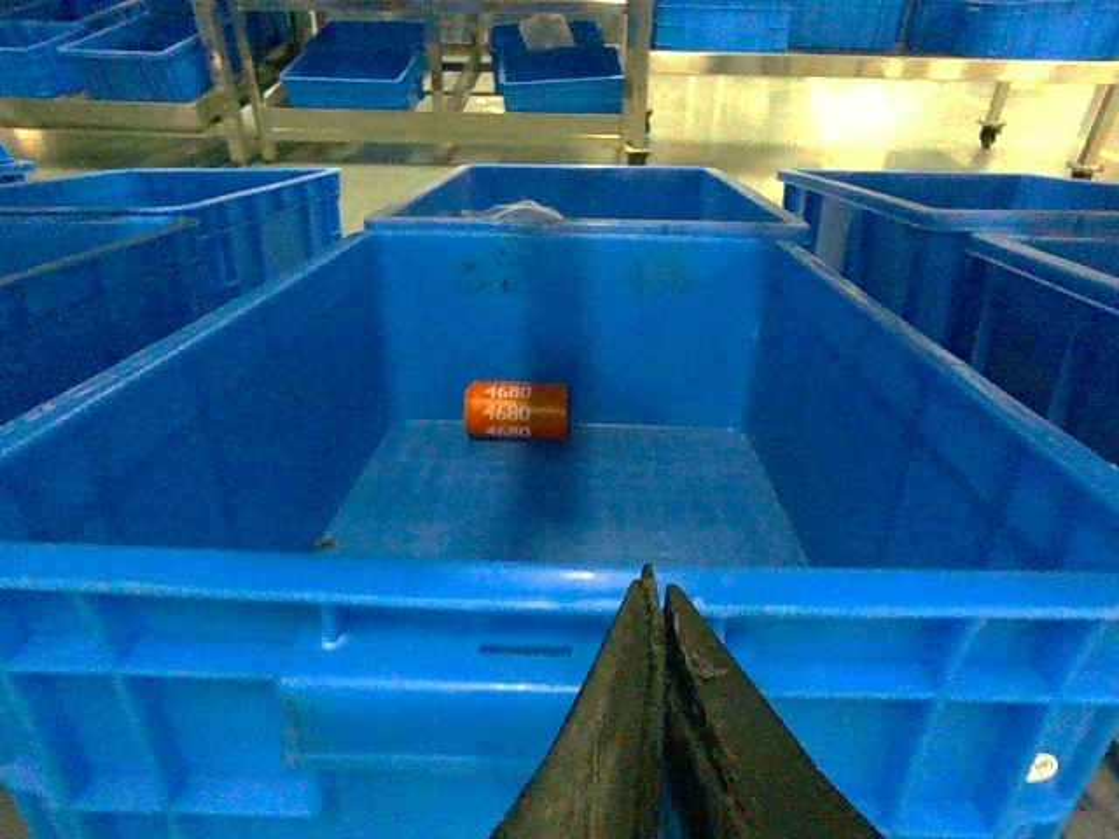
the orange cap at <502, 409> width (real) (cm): 4.5
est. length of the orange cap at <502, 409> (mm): 79
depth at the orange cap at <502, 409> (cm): 54.3
